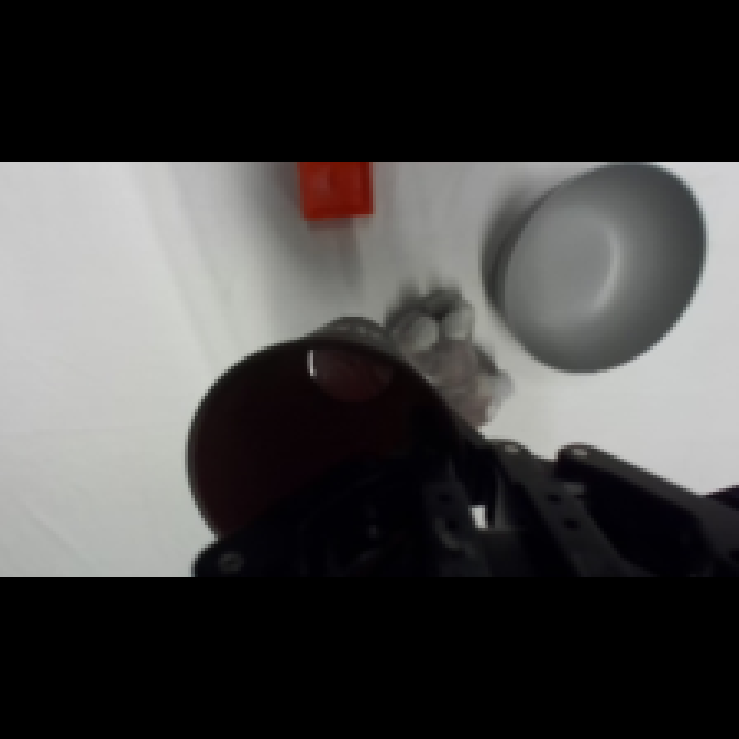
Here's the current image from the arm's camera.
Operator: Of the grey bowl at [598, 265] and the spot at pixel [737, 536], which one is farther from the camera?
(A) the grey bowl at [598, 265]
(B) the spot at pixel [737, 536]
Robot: (A)
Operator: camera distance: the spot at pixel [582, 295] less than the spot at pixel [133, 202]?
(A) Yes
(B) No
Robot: (B)
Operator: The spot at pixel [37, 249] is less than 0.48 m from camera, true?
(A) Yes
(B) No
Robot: (A)
